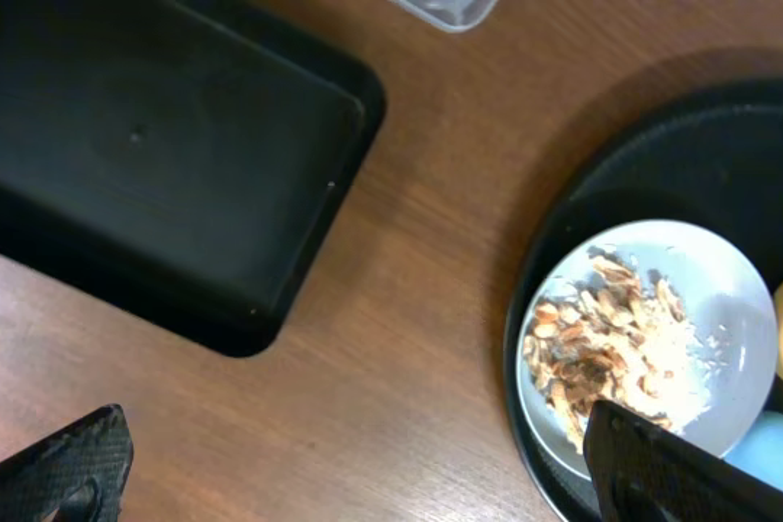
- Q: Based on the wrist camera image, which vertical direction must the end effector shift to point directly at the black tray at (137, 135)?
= up
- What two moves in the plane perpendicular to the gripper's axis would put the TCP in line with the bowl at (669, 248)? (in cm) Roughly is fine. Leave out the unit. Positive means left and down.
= (-21, 6)
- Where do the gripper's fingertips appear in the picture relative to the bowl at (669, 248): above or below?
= below
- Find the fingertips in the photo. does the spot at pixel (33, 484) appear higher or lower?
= lower
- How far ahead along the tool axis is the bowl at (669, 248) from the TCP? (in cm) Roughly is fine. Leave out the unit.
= 23
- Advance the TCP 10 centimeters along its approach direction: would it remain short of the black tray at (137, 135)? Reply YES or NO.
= YES
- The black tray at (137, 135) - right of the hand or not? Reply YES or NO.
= NO
